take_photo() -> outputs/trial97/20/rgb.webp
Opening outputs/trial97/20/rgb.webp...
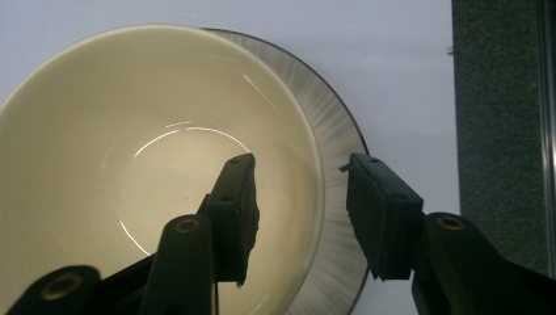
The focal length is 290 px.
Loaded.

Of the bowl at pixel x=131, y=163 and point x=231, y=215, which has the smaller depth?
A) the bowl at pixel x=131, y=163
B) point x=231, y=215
B
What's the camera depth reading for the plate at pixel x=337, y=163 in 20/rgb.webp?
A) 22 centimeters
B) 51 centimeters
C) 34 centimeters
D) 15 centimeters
D
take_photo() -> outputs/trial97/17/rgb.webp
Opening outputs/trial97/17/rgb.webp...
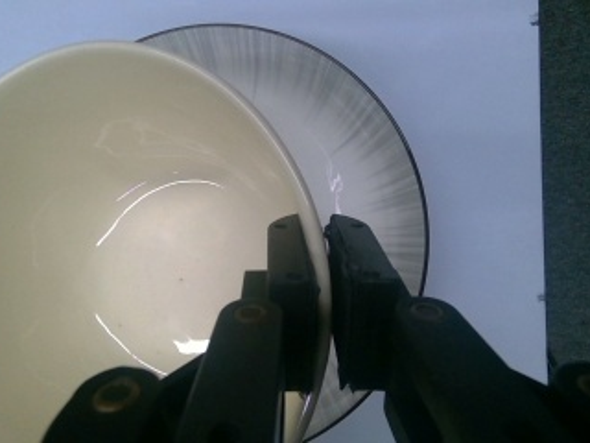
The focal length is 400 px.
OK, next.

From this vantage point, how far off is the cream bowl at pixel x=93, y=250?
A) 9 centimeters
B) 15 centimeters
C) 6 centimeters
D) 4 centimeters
B
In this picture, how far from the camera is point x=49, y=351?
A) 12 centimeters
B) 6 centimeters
A
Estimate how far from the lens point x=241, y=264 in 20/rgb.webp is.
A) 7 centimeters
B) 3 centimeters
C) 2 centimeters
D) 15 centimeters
A
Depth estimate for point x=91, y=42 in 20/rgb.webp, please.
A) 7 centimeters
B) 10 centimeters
B
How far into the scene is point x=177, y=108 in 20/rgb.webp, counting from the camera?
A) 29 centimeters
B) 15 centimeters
B
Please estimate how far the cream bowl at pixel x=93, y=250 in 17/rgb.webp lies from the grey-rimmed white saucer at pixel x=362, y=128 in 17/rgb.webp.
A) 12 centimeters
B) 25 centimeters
A
